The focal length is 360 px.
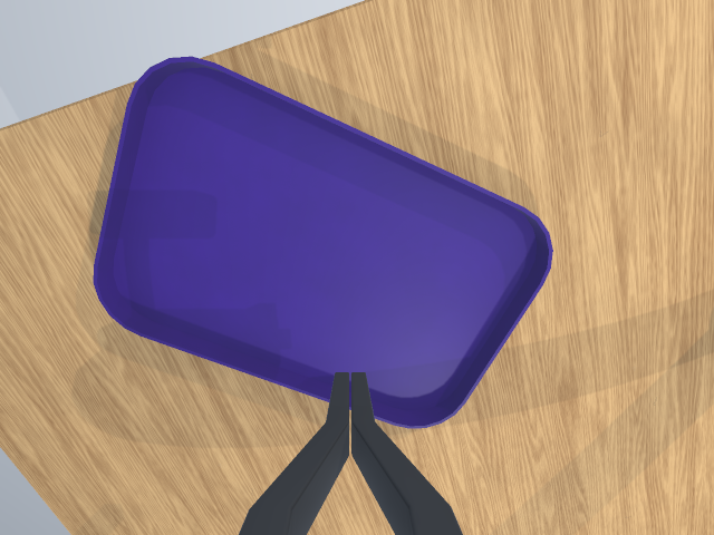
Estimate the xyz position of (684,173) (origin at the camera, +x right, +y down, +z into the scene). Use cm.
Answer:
(22.7, -6.5, 25.3)

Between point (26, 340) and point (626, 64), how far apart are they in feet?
1.585

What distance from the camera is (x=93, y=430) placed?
1.077ft

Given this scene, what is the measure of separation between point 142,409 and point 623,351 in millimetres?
413

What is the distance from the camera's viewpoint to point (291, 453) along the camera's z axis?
33.7 centimetres

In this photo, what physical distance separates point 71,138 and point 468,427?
381 millimetres

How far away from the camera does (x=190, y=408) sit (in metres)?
0.320

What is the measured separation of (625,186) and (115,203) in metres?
0.350

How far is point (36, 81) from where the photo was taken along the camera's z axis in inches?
32.37

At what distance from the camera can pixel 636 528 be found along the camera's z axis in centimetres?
37.2

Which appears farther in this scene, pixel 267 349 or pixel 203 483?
pixel 203 483

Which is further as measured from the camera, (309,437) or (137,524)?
(137,524)

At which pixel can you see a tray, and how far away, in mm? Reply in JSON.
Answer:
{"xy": [308, 246], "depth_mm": 267}

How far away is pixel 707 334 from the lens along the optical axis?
296 millimetres

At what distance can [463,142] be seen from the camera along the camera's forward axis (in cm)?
24.6

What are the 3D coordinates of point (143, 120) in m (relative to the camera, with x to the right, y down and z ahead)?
(-0.139, -0.095, 0.237)

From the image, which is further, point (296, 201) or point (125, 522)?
point (125, 522)

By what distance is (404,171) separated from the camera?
24.9 cm
